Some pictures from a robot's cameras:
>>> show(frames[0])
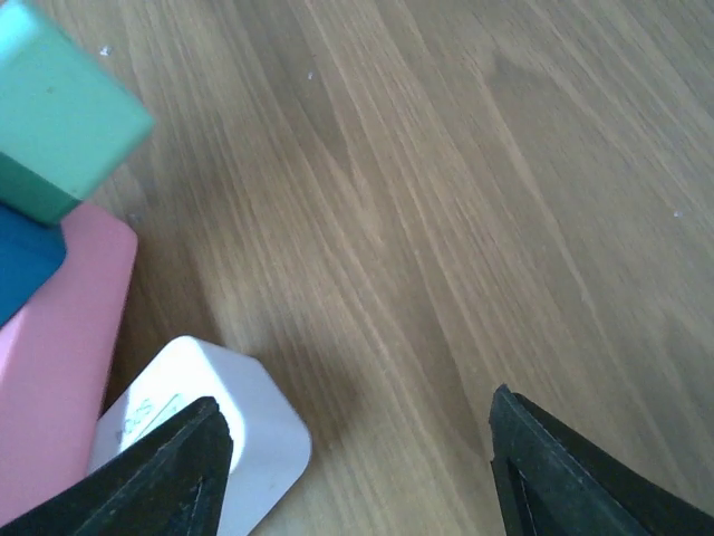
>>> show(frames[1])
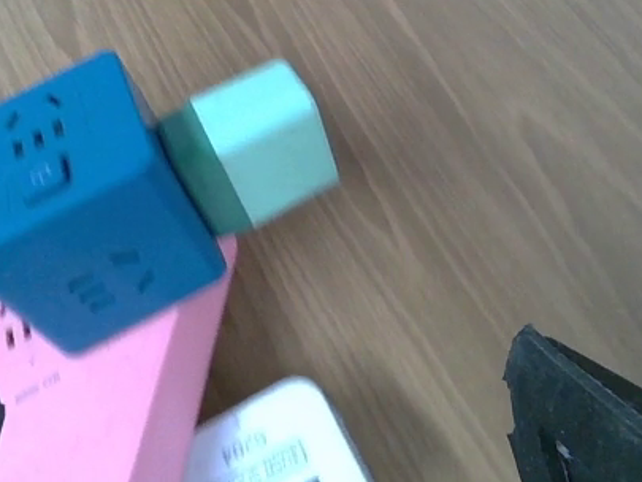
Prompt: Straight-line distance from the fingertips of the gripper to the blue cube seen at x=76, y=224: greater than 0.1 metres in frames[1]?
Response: No.

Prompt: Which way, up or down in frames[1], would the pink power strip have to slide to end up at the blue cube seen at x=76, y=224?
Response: up

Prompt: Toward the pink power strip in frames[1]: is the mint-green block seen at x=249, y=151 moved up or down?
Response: down

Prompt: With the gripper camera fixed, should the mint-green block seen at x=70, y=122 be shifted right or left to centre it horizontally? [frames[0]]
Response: right

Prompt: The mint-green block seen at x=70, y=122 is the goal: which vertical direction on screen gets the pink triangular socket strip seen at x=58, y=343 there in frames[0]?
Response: up

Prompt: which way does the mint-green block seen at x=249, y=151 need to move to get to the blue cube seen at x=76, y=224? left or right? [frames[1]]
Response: left

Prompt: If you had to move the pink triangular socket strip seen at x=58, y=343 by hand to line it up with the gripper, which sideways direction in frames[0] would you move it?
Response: right

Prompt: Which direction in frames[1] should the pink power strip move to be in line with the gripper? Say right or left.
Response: right

